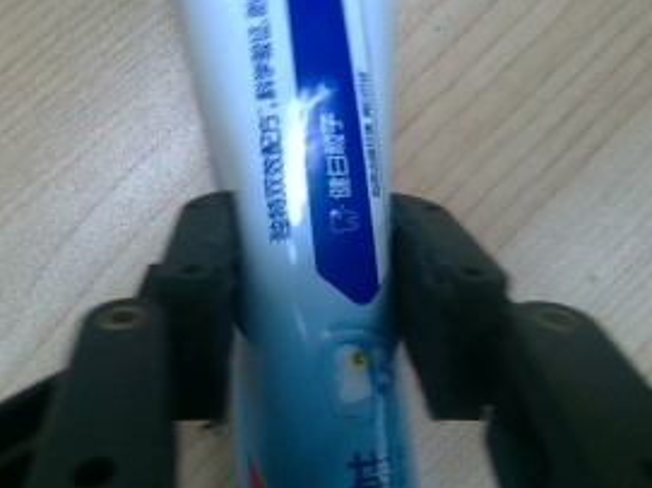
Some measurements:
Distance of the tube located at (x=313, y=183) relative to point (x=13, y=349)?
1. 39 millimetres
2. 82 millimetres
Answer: 2.
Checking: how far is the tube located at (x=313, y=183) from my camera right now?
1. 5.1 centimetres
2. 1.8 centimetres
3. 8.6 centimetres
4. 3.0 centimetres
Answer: 3.
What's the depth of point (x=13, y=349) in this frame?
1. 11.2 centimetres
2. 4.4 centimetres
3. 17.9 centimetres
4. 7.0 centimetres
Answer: 1.
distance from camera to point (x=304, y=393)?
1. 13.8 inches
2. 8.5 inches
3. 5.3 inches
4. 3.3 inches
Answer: 4.
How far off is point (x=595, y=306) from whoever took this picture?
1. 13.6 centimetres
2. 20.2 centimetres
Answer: 1.
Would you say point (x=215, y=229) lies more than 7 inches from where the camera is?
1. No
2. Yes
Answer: 1.
